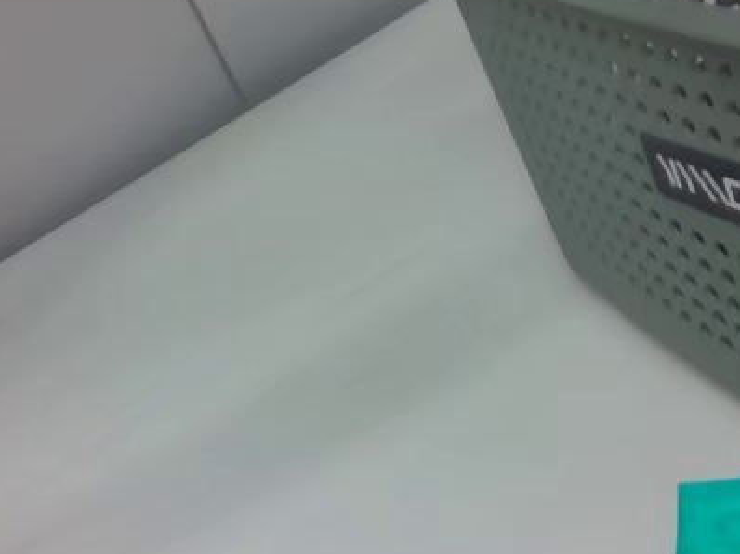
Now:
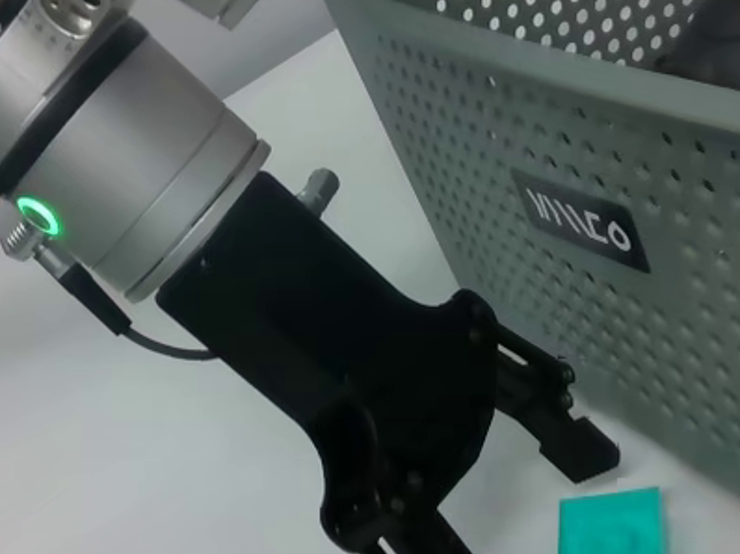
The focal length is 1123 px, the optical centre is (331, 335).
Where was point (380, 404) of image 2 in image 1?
moved
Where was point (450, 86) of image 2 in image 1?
[578, 46]
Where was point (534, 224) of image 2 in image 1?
[663, 192]
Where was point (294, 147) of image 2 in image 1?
[390, 118]
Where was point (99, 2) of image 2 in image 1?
moved
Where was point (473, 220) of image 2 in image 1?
[590, 190]
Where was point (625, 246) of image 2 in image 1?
out of view
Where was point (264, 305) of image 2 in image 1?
moved
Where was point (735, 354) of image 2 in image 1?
out of view
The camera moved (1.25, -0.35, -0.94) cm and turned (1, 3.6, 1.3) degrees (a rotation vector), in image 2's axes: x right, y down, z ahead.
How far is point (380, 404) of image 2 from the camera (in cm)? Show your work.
Match in image 1: it moved, so can't triangulate
Estimated depth ≈ 29.4 cm
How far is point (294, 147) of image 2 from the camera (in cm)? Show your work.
Match in image 1: (390, 118)
Lens distortion: small
Without the rotation = (390, 118) rotated by (-1, -3.6, -1.3) degrees = (315, 138)
Shift in x = 315 - 294 = 21 px
Pixels from centre = 315 - 331 = -16 px
Depth = (focal length · move right - pixels from centre · move ahead) / shift = (1123 · 1.25 - (-16) · (-0.94)) / 21 = (1403.75 - 15.04) / 21 = 1388.71 / 21 = 66.1 cm
